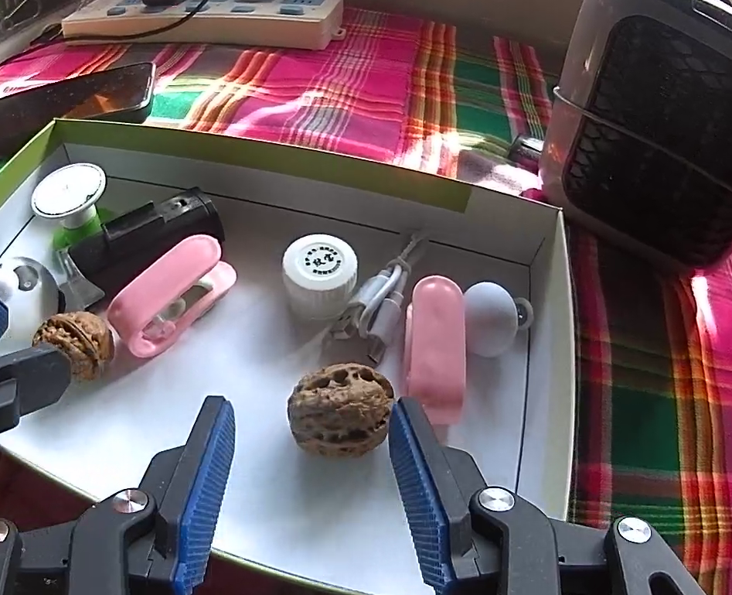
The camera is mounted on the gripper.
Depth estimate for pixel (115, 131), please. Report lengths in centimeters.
Looks like 19.1 centimeters.
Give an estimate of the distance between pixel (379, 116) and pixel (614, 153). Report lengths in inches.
Just about 5.6 inches.
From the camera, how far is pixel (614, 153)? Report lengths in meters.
It's roughly 0.184 meters from the lens.
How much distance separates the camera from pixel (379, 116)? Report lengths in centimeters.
Looks like 27.1 centimeters.
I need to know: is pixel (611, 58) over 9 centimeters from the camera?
Yep.
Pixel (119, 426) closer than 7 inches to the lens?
Yep.
